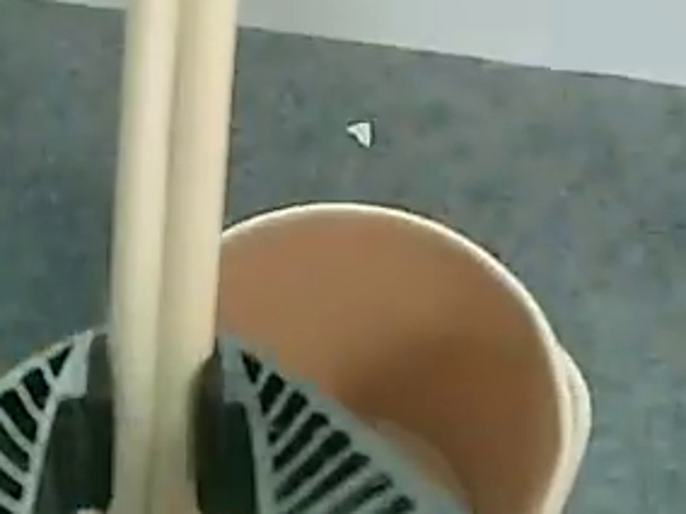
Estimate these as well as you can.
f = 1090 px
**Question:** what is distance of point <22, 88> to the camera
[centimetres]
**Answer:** 45.4 cm

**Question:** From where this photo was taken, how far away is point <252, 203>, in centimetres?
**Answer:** 41.8 cm

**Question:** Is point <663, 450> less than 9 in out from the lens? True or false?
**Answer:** False

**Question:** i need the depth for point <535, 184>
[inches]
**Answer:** 16.4 in

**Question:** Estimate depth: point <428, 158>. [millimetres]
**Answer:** 425 mm

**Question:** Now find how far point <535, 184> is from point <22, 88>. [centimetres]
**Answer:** 21.7 cm

